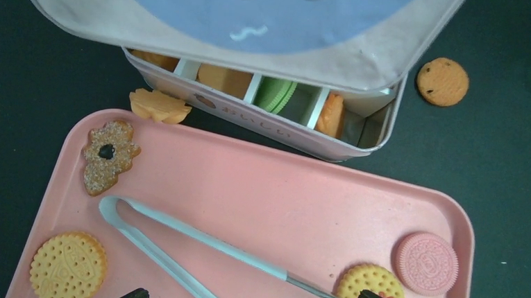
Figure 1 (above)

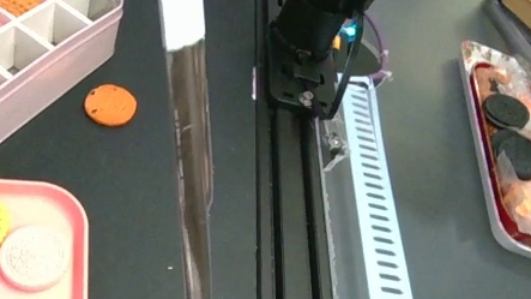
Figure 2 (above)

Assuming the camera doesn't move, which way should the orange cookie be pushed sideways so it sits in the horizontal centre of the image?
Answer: right
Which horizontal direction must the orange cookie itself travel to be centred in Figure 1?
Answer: left
